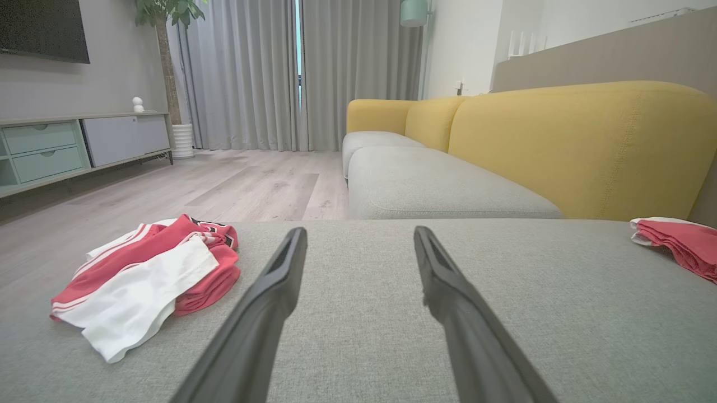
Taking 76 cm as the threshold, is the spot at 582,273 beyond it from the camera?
no
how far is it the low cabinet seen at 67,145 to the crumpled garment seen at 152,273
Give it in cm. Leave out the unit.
214.9
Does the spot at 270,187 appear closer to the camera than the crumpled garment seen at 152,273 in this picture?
no
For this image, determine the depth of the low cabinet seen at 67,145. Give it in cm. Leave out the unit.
161.2
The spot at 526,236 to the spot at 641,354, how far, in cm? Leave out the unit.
23.1
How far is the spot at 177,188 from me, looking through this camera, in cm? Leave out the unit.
196.2
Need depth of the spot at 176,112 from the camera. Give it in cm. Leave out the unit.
295.7
